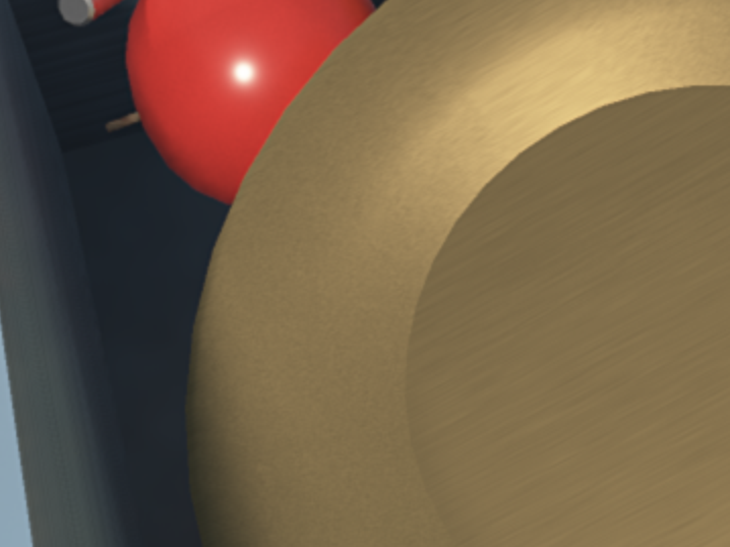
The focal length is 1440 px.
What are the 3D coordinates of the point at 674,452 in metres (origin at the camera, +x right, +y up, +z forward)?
(0.066, -0.038, 0.310)

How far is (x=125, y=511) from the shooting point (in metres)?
0.388

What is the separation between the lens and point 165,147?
40.0 cm

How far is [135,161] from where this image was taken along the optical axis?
0.534 metres

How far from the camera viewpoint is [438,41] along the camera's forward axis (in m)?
0.355

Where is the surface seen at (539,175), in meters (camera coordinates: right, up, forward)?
(0.042, 0.023, 0.345)

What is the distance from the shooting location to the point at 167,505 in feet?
1.406

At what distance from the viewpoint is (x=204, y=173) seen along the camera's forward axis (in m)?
0.398

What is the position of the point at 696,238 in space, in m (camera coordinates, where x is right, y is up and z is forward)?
(0.075, 0.008, 0.324)

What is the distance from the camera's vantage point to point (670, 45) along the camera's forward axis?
339 millimetres

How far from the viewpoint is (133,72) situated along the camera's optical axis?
1.310 ft

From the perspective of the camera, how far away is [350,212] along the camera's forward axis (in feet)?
1.158
